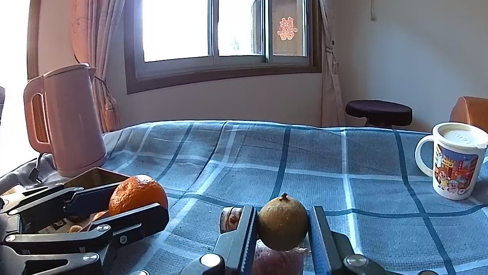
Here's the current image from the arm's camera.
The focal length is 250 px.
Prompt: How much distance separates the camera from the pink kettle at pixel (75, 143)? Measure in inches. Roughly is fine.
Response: Estimated at 15 inches.

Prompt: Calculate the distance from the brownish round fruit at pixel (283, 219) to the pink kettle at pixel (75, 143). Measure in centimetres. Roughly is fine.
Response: Somewhere around 51 centimetres.

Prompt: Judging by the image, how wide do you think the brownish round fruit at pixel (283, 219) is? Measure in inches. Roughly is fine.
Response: It measures about 1 inch.

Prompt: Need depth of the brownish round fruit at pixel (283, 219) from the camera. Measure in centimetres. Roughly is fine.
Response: It's about 11 centimetres away.

